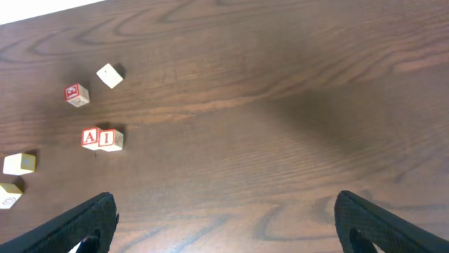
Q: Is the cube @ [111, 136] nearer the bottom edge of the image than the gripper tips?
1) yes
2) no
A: 2
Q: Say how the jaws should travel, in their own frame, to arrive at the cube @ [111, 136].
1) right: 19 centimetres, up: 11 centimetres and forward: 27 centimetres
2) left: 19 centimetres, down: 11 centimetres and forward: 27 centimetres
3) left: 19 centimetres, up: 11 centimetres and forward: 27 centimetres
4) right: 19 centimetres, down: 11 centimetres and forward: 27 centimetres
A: 2
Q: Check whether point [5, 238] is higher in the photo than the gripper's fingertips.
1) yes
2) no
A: 2
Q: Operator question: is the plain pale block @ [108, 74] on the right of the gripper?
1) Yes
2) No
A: 2
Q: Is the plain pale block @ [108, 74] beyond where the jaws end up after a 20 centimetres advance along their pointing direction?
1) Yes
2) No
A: 1
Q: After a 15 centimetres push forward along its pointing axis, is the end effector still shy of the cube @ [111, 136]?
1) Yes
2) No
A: 1
